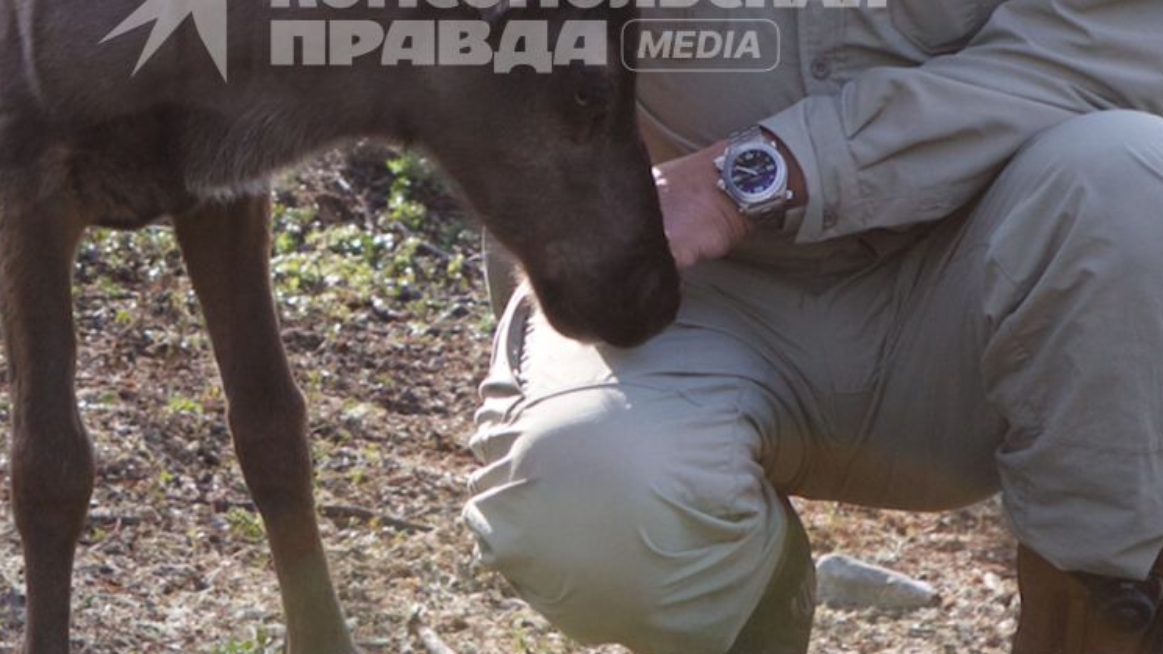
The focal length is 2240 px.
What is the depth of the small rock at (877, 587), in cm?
496.1
